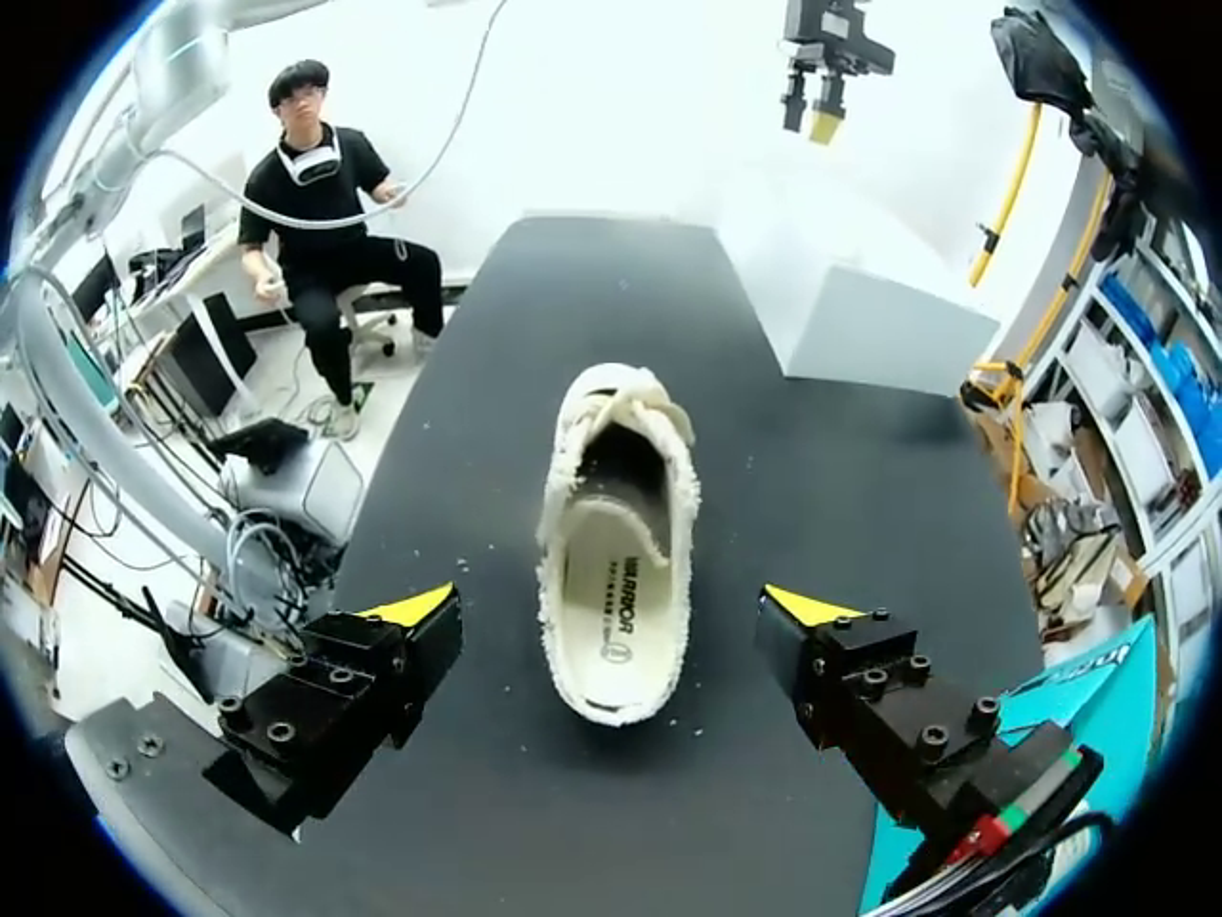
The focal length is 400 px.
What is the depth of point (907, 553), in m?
0.276
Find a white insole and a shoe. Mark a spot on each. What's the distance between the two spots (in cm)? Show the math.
White insole: at (617, 619), depth ≈ 22.0 cm
Shoe: at (621, 491), depth ≈ 22.0 cm
Offset across the image ≈ 7.5 cm
Depth offset = 22.0 - 22.0 = 0.0 cm
Distance = √(offset across the image² + depth offset²) = √(7.5² + 0.0²) = 7.5 cm
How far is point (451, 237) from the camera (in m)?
1.519
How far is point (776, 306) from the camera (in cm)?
40.8
